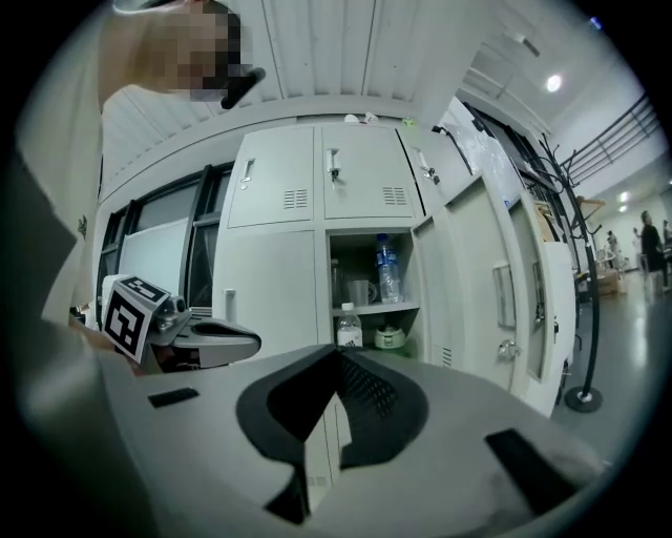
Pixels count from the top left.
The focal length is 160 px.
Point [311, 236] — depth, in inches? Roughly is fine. 16 in or so.
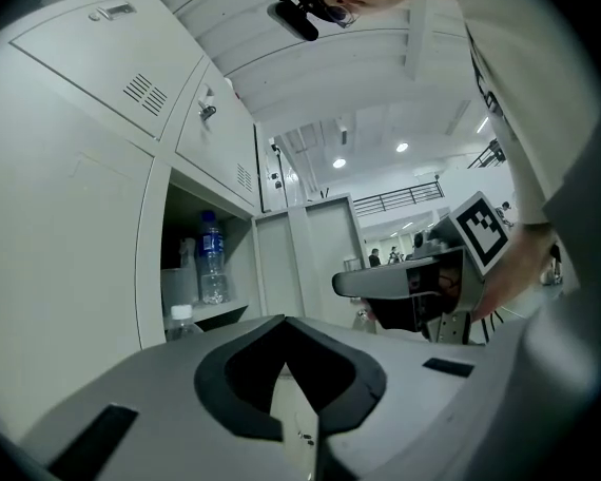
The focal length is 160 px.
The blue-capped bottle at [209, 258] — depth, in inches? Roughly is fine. 13 in or so.
